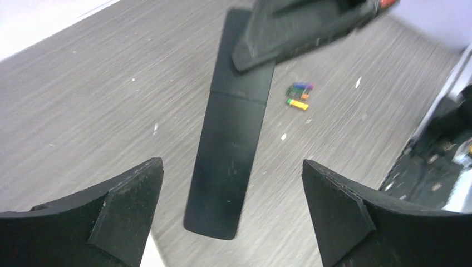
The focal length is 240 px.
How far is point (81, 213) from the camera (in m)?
0.071
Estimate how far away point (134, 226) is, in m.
0.108
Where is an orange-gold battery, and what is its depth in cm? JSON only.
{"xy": [292, 102], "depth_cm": 49.4}
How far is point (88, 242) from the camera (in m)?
0.075
